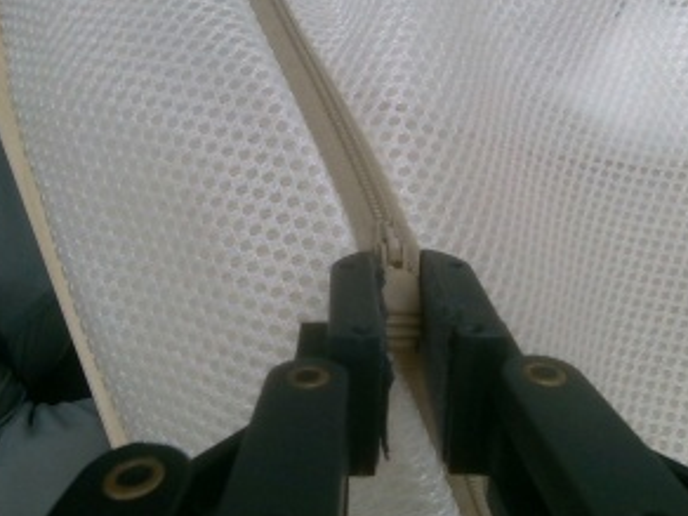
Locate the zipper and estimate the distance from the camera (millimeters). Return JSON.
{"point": [316, 83], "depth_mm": 124}
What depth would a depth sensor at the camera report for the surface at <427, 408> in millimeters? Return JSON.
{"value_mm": 97}
